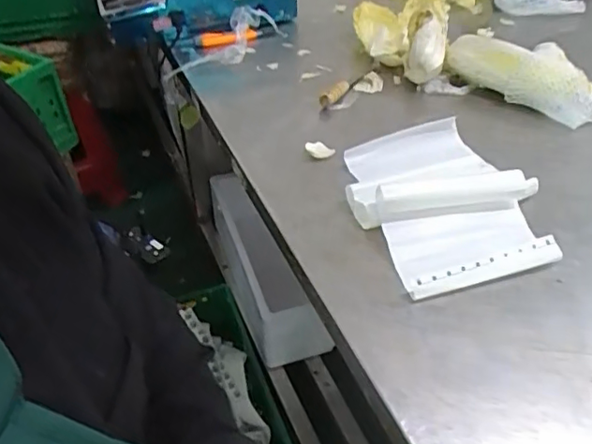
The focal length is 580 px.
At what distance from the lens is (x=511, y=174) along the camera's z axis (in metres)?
0.81

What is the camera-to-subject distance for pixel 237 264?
160.2cm

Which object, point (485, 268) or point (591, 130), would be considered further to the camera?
point (591, 130)

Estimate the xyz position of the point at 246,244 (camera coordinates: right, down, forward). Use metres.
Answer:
(-0.131, 0.058, 1.527)

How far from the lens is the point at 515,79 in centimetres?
105.6

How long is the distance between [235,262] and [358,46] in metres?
0.68

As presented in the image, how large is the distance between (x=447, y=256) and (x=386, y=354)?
0.17 m

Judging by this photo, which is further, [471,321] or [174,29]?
[174,29]

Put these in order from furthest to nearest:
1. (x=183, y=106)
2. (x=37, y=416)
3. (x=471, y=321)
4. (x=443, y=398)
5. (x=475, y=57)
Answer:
1. (x=183, y=106)
2. (x=475, y=57)
3. (x=471, y=321)
4. (x=443, y=398)
5. (x=37, y=416)

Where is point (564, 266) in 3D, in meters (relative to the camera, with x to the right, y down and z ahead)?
(0.352, 0.058, 0.755)

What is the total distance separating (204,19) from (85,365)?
1343 mm

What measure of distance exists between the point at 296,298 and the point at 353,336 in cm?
65.7

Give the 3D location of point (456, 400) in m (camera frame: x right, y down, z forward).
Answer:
(0.172, 0.191, 0.617)

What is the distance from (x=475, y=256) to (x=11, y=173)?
2.043 ft

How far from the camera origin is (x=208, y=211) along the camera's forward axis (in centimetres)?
184.7

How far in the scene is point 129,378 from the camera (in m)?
0.28

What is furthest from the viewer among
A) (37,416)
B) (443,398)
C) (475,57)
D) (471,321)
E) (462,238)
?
(475,57)

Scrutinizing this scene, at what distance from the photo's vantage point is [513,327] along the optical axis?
0.69 m

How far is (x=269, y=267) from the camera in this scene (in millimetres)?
1441

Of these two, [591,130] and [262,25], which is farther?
[262,25]

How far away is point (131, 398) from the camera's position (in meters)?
0.28

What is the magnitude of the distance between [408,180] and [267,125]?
0.39 metres

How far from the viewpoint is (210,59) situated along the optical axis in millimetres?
1363
